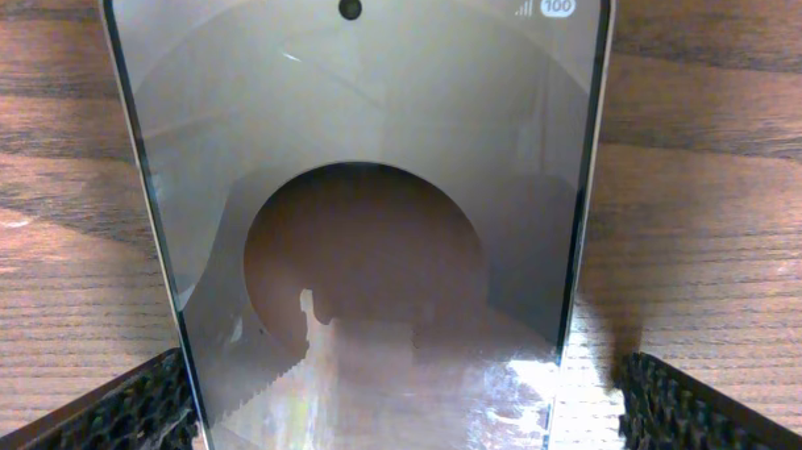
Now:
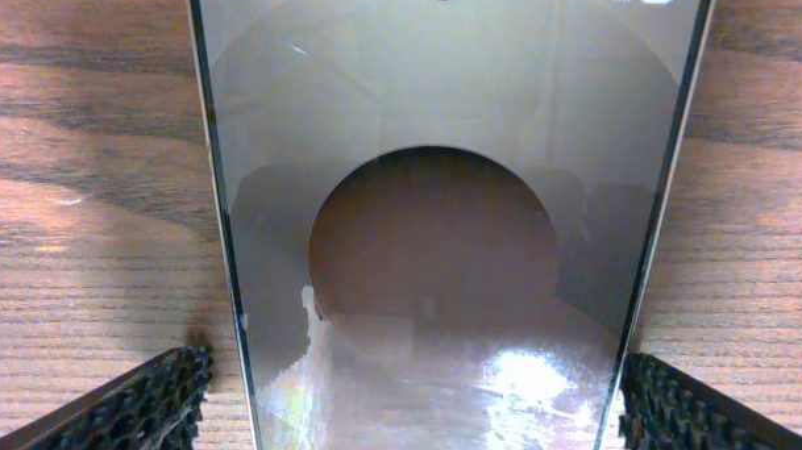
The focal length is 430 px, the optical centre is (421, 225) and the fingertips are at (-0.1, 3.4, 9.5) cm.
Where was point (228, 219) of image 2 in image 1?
[163, 237]
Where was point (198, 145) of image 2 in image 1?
[132, 166]
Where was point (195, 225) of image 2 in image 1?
[140, 243]
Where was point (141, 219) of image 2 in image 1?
[88, 238]
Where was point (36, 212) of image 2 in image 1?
out of view
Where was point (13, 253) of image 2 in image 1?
out of view
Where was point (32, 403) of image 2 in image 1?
out of view
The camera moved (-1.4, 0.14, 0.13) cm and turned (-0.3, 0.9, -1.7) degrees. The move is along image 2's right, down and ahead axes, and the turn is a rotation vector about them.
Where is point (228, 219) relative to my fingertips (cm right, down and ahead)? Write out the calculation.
Same point in image 1: (163, 237)
Lens distortion: small
Corrected for the turn = (163, 237) rotated by (0.3, -0.9, 1.7) degrees = (154, 227)
Shift in x = 154 − 228 = -74 px
Pixels from centre = 154 − 421 = -267 px
Depth = (focal length × move right − pixels from centre × move ahead) ÷ shift = (430 × (-1.4) − (-267) × 0.13) ÷ (-74) = (-602 − (-34.71)) ÷ (-74) = -567.29 ÷ (-74) = 7.7 cm
Right of the camera = (x − centre x) × depth ÷ focal length = (228 − 421) × 7.7 ÷ 430 = -3.5 cm
Down from the camera = (y − centre y) × depth ÷ focal length = (219 − 225) × 7.7 ÷ 430 = -0.1 cm
Offset = (right, down, depth) − fingertips = (-3.5, -0.1, 7.7) − (-0.1, 3.4, 9.5) = (-3.4, -3.5, -1.8) cm
Would the fingertips close on that exact spot? no
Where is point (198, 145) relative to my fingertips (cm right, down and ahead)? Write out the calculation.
Same point in image 1: (132, 166)
Lens distortion: small
Corrected for the turn = (132, 166) rotated by (0.3, -0.9, 1.7) degrees = (124, 154)
Shift in x = 124 − 198 = -74 px
Pixels from centre = 124 − 421 = -297 px
Depth = (focal length × move right − pixels from centre × move ahead) ÷ shift = (430 × (-1.4) − (-297) × 0.13) ÷ (-74) = (-602 − (-38.61)) ÷ (-74) = -563.39 ÷ (-74) = 7.6 cm
Right of the camera = (x − centre x) × depth ÷ focal length = (198 − 421) × 7.6 ÷ 430 = -3.9 cm
Down from the camera = (y − centre y) × depth ÷ focal length = (145 − 225) × 7.6 ÷ 430 = -1.4 cm
Offset = (right, down, depth) − fingertips = (-3.9, -1.4, 7.6) − (-0.1, 3.4, 9.5) = (-3.8, -4.8, -1.9) cm
Would the fingertips close on that exact spot? no
